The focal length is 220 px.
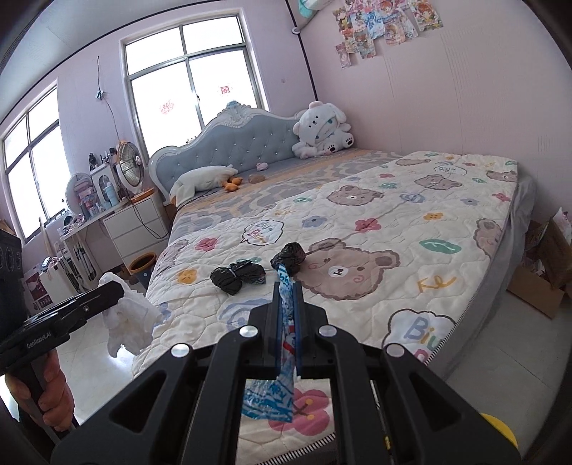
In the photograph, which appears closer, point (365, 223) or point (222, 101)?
point (365, 223)

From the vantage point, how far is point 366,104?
1.740 m

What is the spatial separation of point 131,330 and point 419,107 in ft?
6.223

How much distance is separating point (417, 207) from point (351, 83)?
1805mm

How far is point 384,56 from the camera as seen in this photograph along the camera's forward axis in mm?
1242

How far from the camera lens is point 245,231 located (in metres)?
0.763

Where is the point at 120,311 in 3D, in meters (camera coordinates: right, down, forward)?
(-0.132, 0.062, 0.128)

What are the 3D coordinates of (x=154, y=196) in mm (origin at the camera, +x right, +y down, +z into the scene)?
(-1244, -334, 1764)

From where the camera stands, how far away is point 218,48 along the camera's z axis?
5.938ft

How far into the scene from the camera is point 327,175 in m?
1.375

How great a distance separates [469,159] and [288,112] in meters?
2.000

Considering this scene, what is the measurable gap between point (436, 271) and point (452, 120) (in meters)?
1.379

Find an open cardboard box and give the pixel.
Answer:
(540, 283)

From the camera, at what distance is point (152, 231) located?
5.750ft

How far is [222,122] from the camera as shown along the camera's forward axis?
78.79 inches

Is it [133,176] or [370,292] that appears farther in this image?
[133,176]

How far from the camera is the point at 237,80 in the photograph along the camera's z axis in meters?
2.110

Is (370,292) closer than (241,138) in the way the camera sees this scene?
Yes
